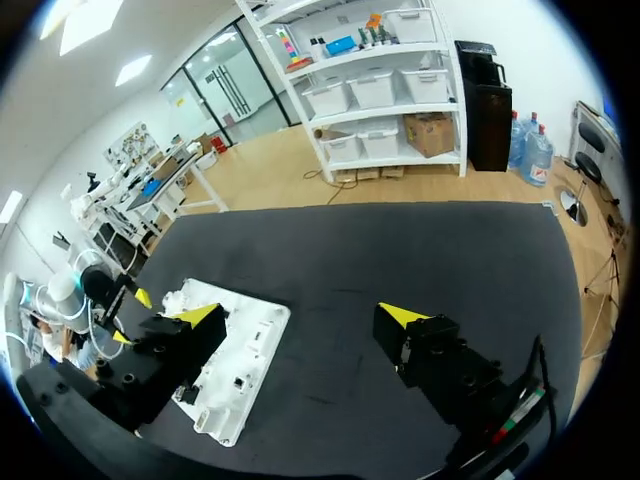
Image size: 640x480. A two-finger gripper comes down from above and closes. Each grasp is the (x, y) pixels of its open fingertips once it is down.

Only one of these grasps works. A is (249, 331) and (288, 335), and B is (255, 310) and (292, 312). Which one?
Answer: A

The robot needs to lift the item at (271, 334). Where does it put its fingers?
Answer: [[255, 361], [282, 317]]

